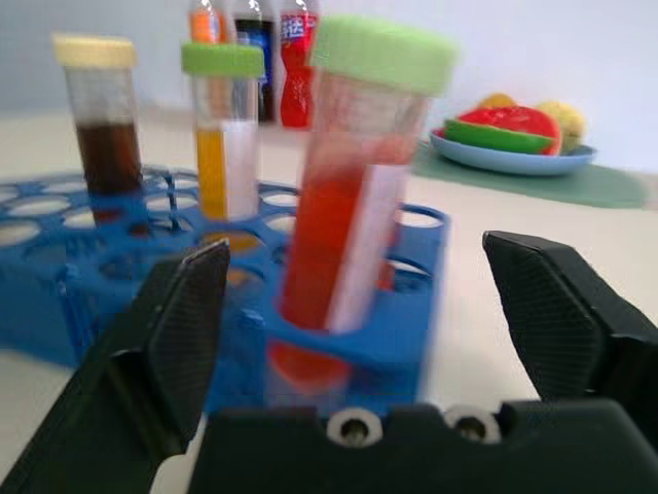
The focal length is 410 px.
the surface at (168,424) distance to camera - 2.7 inches
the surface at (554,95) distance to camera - 21.9 inches
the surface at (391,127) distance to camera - 3.8 inches
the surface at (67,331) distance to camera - 5.6 inches
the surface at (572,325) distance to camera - 2.7 inches
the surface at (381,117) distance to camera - 3.7 inches
